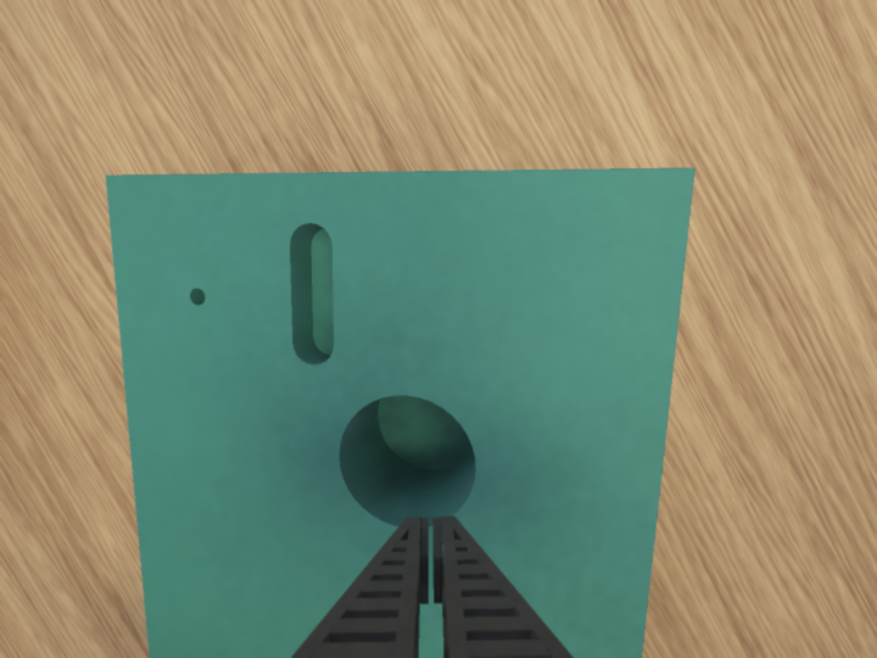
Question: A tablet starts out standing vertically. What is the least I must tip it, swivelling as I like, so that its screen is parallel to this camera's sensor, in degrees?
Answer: 77 degrees

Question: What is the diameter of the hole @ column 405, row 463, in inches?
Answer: 2 inches

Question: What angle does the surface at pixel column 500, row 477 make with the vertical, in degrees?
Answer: 90 degrees

